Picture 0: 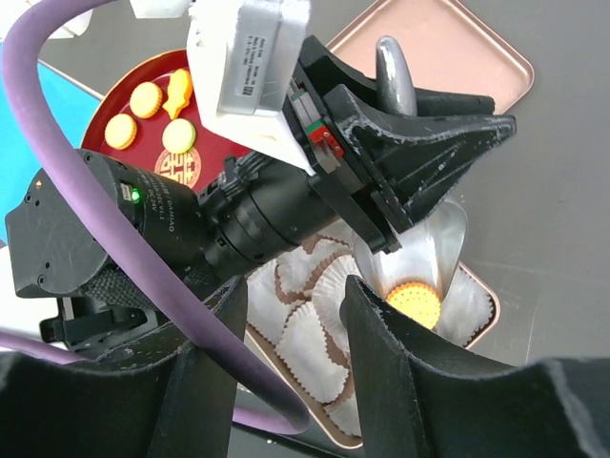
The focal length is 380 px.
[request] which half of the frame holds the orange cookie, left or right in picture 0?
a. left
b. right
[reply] b
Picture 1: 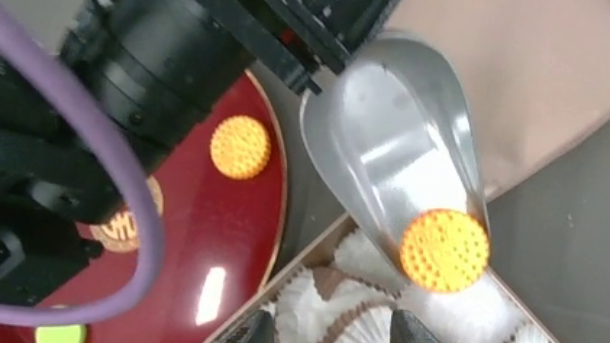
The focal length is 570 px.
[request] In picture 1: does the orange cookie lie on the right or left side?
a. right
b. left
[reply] a
